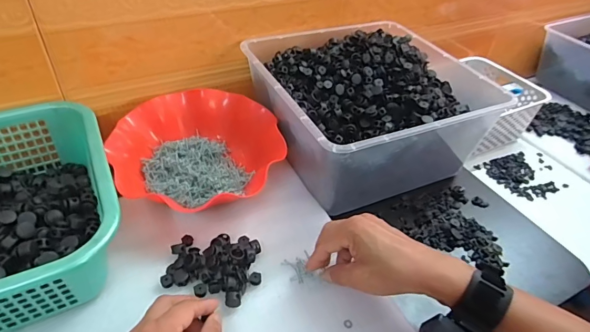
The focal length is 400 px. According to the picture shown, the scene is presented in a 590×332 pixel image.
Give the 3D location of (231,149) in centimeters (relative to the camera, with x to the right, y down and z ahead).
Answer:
(-9.7, -2.5, 61.5)

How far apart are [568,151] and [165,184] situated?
0.849 meters

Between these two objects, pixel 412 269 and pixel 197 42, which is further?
pixel 197 42

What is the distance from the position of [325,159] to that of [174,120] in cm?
26.3

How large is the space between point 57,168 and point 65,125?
69 millimetres

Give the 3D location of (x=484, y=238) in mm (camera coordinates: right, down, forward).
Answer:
(250, 96, 528)

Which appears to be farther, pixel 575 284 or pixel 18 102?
pixel 18 102

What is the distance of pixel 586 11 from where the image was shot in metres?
1.240

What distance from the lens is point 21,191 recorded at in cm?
47.9

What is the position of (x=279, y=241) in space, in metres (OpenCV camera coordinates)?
(-0.019, 0.095, 0.500)

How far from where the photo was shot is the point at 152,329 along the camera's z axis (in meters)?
0.326

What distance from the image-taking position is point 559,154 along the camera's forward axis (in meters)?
0.876

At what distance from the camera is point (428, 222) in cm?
54.4

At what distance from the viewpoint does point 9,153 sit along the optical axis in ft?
1.763

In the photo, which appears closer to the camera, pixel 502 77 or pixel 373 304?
pixel 373 304

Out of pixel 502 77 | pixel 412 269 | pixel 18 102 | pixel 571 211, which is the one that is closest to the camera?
pixel 412 269

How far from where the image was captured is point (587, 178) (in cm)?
81.8

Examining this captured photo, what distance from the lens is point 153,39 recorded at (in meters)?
0.571

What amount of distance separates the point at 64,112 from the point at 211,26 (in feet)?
0.773

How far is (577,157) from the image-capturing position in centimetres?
86.3

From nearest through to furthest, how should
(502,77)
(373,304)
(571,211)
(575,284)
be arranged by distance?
(373,304) → (575,284) → (571,211) → (502,77)

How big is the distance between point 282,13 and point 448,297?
48.6 centimetres

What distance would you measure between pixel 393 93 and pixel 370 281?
1.019 ft
